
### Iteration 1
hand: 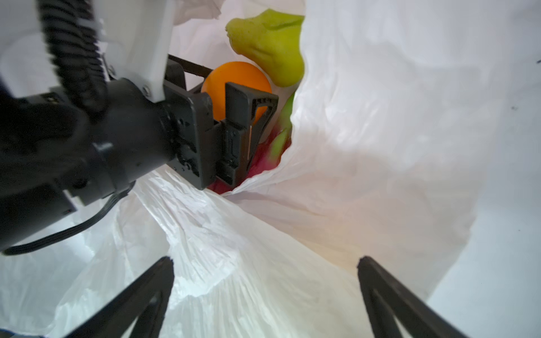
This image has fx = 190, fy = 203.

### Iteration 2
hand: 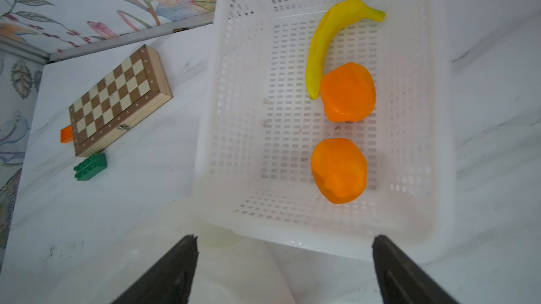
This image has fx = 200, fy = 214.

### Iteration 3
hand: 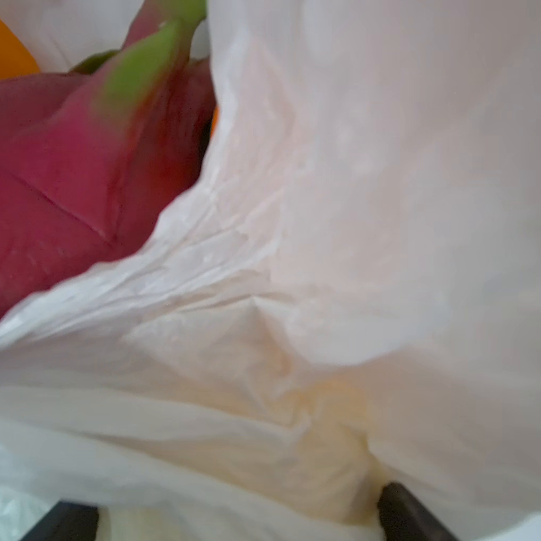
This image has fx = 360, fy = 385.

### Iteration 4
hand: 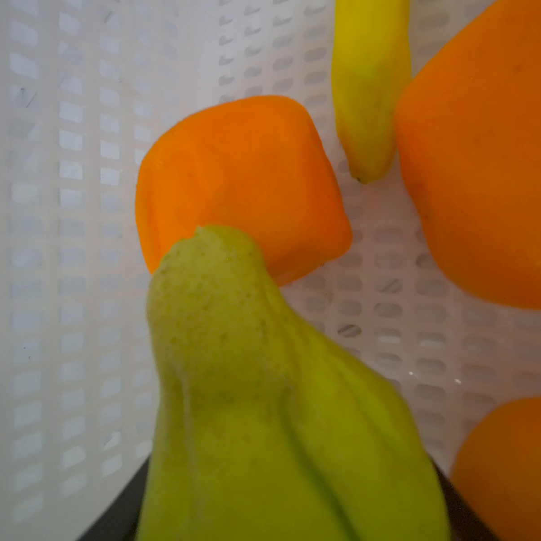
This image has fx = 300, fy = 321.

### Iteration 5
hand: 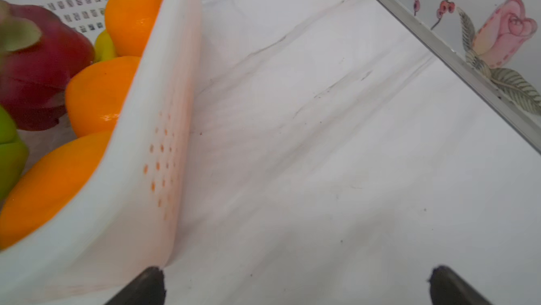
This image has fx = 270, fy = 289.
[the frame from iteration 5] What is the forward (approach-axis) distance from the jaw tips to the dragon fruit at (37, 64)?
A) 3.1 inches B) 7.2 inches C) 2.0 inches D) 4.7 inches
D) 4.7 inches
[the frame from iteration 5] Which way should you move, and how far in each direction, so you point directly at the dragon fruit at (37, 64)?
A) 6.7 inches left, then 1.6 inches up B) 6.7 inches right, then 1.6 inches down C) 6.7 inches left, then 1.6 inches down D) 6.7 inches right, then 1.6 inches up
A) 6.7 inches left, then 1.6 inches up
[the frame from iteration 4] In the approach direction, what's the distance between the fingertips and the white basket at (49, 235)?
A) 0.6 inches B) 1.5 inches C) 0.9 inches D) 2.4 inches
B) 1.5 inches
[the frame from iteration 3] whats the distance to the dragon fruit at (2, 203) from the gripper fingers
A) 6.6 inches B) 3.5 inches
B) 3.5 inches
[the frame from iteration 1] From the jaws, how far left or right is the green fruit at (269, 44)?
0.3 inches right.
